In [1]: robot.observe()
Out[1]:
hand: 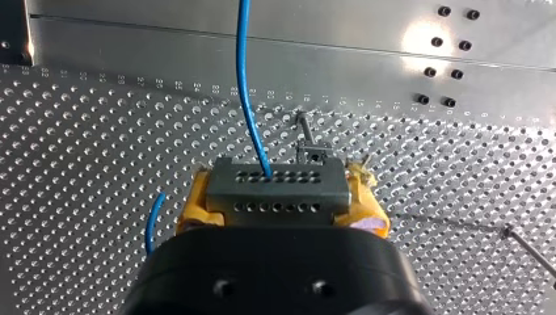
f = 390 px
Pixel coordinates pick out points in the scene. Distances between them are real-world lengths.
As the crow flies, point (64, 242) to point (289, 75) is three hundred forty-eight millimetres.
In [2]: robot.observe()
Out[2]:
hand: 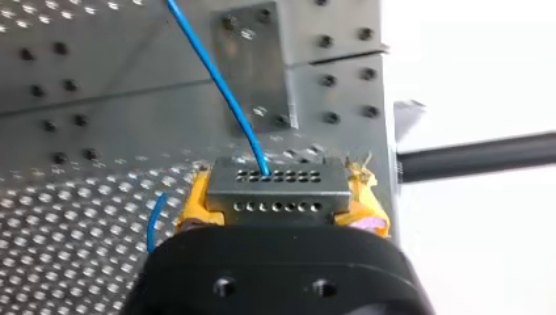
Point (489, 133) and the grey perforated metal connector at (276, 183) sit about three hundred millimetres from each other.
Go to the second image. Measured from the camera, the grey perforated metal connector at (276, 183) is one hundred twenty-one millimetres away.
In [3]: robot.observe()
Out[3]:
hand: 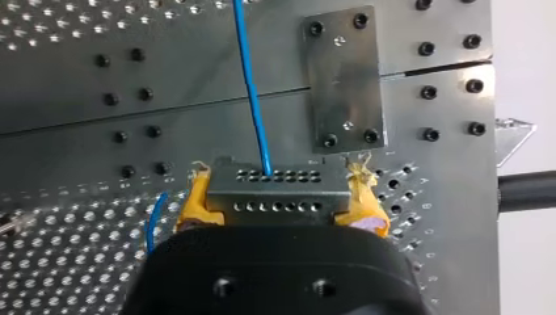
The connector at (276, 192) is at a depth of one hundred seventeen millimetres.
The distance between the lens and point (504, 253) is three hundred thirty millimetres.
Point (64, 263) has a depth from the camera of three hundred sixty-five millimetres.
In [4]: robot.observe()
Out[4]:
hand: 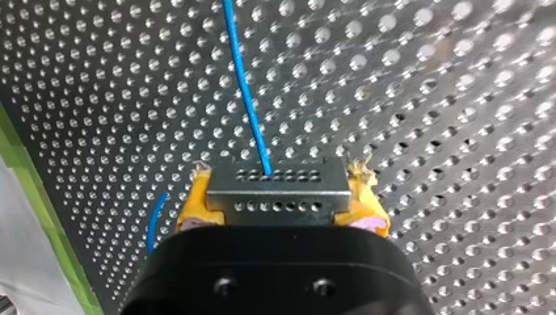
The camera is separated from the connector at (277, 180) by one hundred twenty-one millimetres.
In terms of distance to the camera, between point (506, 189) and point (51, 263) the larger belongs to point (51, 263).
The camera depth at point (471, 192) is two hundred fifty-eight millimetres.
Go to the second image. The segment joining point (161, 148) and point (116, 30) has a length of one hundred two millimetres.
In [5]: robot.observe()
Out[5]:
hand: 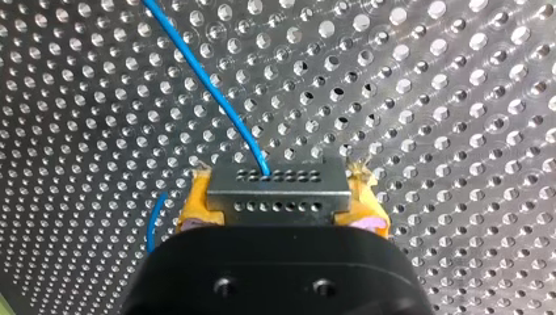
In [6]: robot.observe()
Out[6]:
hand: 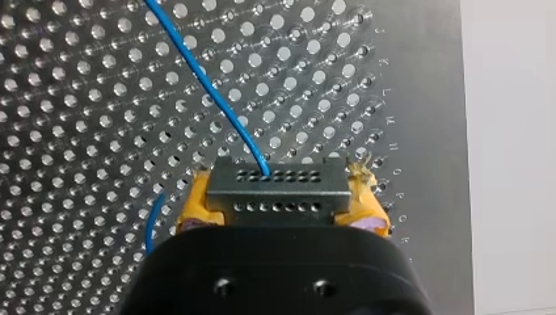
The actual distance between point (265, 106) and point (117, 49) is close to one hundred ten millimetres.
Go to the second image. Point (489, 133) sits three hundred fifty-one millimetres from the camera.
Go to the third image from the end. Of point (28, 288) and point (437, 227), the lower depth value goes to point (437, 227).
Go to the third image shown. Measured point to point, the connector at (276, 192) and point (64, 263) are three hundred twenty-eight millimetres apart.
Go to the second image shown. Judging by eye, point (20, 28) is three hundred twenty-five millimetres from the camera.
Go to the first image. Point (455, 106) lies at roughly four hundred thirty-eight millimetres from the camera.
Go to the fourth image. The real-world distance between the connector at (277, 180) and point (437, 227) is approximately one hundred ninety-nine millimetres.
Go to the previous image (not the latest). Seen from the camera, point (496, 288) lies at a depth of two hundred ninety-eight millimetres.
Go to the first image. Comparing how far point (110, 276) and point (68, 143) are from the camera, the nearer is point (68, 143).
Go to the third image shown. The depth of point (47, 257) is three hundred sixty-seven millimetres.
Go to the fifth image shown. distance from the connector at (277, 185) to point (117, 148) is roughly two hundred forty-eight millimetres
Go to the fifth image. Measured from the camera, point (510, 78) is two hundred nineteen millimetres away.
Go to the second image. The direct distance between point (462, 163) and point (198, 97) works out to two hundred thirty-seven millimetres.
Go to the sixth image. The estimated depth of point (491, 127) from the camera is two hundred eighty-two millimetres.
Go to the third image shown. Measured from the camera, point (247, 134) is three hundred ten millimetres away.
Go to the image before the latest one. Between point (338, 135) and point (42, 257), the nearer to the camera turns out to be point (338, 135).
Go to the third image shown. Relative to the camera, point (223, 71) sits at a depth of three hundred two millimetres.
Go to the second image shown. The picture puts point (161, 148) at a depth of three hundred forty-two millimetres.
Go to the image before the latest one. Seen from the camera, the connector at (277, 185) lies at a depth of one hundred eighteen millimetres.
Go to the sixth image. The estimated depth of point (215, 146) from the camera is two hundred ninety-five millimetres.
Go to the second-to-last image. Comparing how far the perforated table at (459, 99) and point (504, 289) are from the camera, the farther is point (504, 289).
